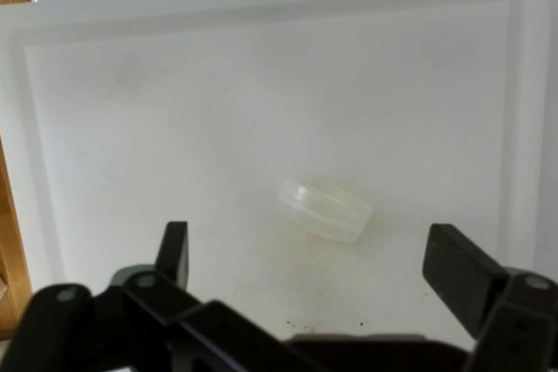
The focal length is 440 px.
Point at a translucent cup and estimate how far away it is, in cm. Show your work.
Location: (327, 211)
Endpoints: (282, 186), (363, 230)
Apparent size = √((363 − 282)² + (230 − 186)²) = 92 px
Real size ≈ 5.2 cm
Depth = focal length × real size ÷ apparent size = 440 × 5.2 ÷ 92 = 24.9 cm
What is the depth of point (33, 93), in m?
0.232
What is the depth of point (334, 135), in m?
0.235
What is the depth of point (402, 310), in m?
0.257
